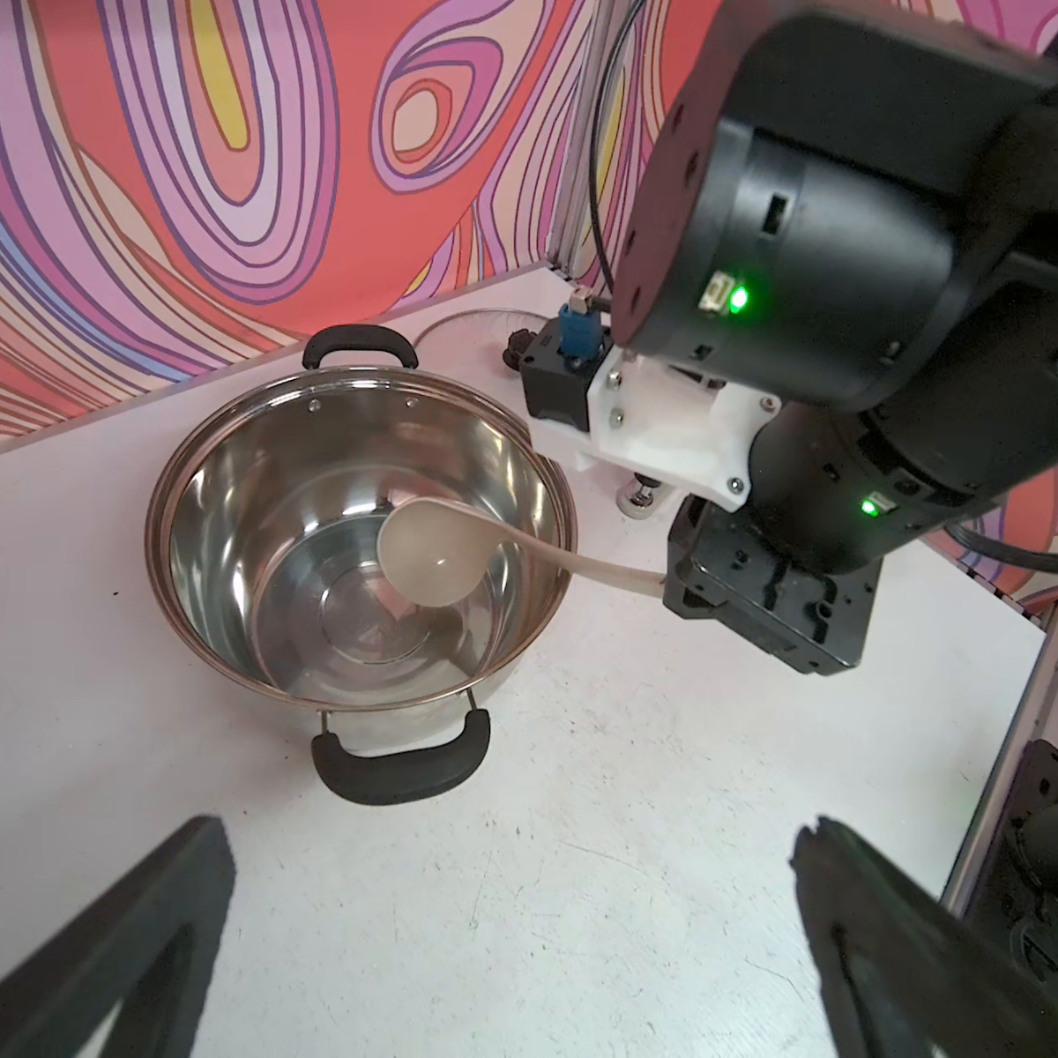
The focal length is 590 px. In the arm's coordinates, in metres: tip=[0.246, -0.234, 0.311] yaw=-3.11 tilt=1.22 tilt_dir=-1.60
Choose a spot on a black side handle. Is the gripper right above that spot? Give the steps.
Black side handle: pixel (420, 773)
Spot straight below the gripper: (420, 1028)
Offset right in the picture ≈ -0.015 m
Offset up in the picture ≈ 0.077 m
Picture right, in the arm's axes = (cos(yaw), sin(yaw)) = (cos(-3.11), sin(-3.11)) = (-1.000, -0.032)
Picture up, in the arm's axes = (-sin(yaw), cos(yaw)) = (0.032, -1.000)
Move = offset right × picture right + offset up × picture up = -0.015 × (-1.000, -0.032) + 0.077 × (0.032, -1.000) = (0.017, -0.077) m
Target = tip + move = (0.246, -0.234) + (0.017, -0.077) = (0.263, -0.311) m
Length of the move = √(0.017² + (-0.077)²) = 0.079 m
Lined up (within 0.02 m)? 0.079 ≥ 0.02, so no
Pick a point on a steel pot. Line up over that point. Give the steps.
Steel pot: pixel (286, 479)
Spot straight below the gripper: (420, 1028)
Offset right in the picture ≈ -0.133 m
Offset up in the picture ≈ 0.288 m
Picture right, in the arm's axes = (cos(yaw), sin(yaw)) = (cos(-3.11), sin(-3.11)) = (-1.000, -0.032)
Picture up, in the arm's axes = (-sin(yaw), cos(yaw)) = (0.032, -1.000)
Move = offset right × picture right + offset up × picture up = -0.133 × (-1.000, -0.032) + 0.288 × (0.032, -1.000) = (0.142, -0.284) m
Target = tip + move = (0.246, -0.234) + (0.142, -0.284) = (0.388, -0.518) m
Length of the move = √(0.142² + (-0.284)²) = 0.318 m
Already lined up (within 0.02 m)? 0.318 ≥ 0.02, so no
